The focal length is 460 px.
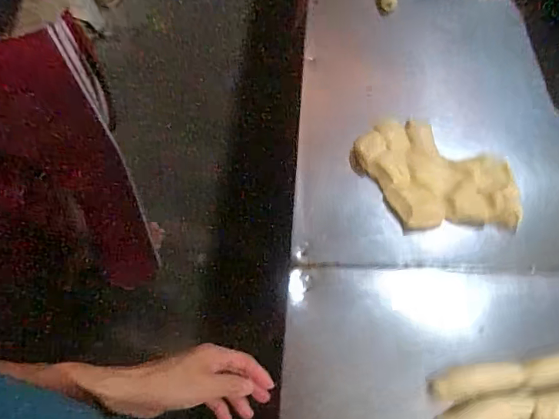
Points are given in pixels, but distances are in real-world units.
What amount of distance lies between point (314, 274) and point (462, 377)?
0.754 feet

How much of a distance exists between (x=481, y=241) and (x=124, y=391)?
48.8 centimetres

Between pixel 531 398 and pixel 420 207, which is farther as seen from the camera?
pixel 420 207

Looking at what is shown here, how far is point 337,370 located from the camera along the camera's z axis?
1.805 ft

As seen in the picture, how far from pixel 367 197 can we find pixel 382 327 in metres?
0.200

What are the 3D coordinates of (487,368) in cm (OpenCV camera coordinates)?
(24.8, 18.8, 50.3)

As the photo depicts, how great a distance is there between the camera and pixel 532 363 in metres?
0.493

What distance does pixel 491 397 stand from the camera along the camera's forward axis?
48.7 cm

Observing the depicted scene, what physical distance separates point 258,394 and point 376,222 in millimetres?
291

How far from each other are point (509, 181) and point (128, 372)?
1.843 ft

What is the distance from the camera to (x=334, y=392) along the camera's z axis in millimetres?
536

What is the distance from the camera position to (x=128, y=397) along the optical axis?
43.1 cm

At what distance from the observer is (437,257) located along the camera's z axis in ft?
2.048

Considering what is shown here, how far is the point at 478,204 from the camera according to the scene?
651 millimetres

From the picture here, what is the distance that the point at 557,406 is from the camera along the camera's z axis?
47.1cm

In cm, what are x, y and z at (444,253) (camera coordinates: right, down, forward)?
(23.6, 6.3, 62.4)

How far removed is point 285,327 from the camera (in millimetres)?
585

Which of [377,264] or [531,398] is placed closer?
[531,398]

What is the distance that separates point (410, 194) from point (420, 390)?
0.278 meters

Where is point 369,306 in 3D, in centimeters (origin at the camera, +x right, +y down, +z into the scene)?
(12.1, 12.9, 59.1)
